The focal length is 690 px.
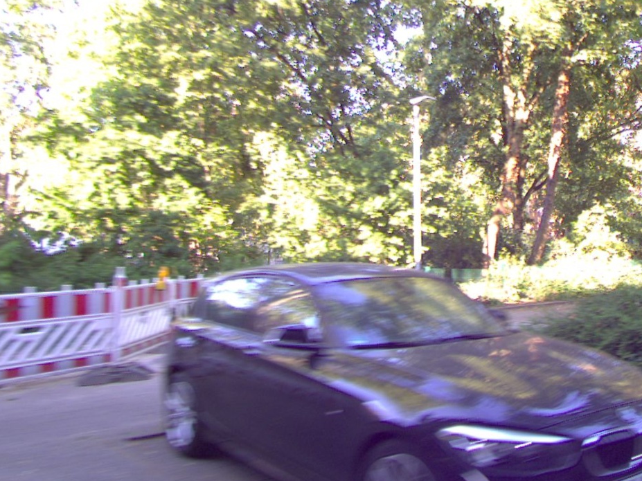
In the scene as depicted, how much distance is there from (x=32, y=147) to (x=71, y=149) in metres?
0.72

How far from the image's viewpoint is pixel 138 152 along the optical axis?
13.7 m

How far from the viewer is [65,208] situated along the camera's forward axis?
1617 cm

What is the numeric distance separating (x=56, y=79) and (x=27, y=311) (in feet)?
83.7

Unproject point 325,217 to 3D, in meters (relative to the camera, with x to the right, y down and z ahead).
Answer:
(0.15, -0.53, 16.68)

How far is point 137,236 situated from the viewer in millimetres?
13499

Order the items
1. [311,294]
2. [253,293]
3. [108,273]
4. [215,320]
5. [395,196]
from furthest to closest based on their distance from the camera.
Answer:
1. [395,196]
2. [108,273]
3. [215,320]
4. [253,293]
5. [311,294]

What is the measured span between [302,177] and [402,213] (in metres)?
2.43

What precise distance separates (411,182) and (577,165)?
9216 millimetres

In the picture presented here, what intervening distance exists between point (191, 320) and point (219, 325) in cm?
57

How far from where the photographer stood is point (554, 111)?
20434 mm

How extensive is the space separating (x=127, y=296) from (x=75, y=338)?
2387 mm

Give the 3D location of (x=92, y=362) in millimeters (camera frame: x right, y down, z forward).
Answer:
(-2726, 1432, 8851)

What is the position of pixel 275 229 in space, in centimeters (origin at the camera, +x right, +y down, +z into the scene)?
(-98, -25, 1608)

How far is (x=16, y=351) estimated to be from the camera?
1094 centimetres

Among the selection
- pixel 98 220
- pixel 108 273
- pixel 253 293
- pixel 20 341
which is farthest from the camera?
pixel 98 220

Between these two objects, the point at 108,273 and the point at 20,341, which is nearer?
the point at 20,341

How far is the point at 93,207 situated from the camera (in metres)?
14.3

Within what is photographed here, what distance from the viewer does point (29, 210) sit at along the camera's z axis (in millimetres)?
16731

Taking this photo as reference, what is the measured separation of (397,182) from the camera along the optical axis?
16.2 m

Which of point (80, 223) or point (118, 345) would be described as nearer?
point (118, 345)

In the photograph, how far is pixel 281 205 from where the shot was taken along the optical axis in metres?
15.8
